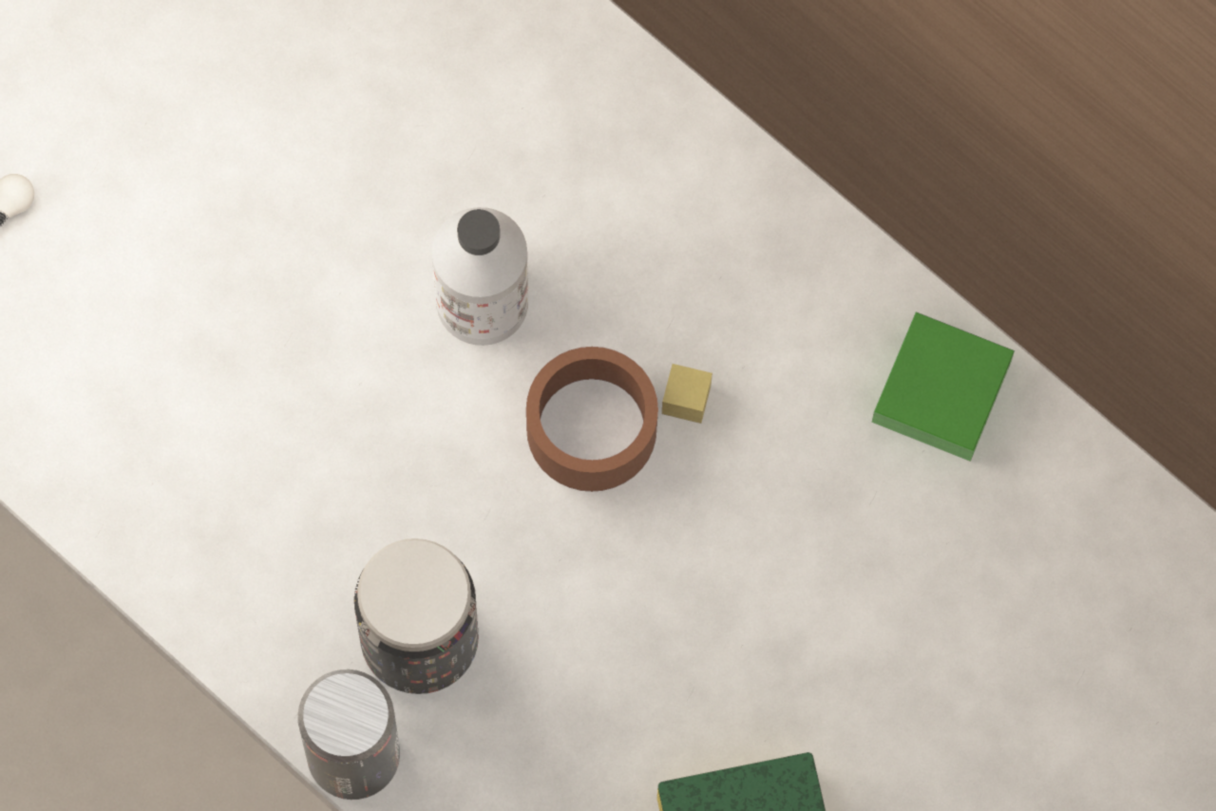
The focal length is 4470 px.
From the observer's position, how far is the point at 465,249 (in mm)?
3128

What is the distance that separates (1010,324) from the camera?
3.794m

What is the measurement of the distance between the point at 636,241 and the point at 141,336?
0.370 metres

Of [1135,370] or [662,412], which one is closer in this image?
[662,412]

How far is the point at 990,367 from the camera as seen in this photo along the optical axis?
3.232m

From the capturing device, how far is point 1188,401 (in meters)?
3.618

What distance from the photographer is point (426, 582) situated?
3.076 m

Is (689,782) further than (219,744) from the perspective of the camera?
No

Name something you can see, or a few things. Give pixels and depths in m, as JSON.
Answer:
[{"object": "bottle", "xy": [481, 275], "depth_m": 3.148}, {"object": "jar", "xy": [416, 616], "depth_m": 3.069}]

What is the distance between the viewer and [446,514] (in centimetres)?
322.3

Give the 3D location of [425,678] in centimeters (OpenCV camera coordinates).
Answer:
(-12.8, 19.2, 313.5)

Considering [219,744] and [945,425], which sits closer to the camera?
[945,425]

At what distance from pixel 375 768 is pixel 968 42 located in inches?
29.03

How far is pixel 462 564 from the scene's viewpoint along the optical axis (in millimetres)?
3082

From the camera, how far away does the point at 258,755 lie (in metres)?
4.075

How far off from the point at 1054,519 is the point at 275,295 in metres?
0.590

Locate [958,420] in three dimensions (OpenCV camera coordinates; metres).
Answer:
(0.252, 0.011, 3.220)

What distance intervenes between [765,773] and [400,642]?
10.89 inches
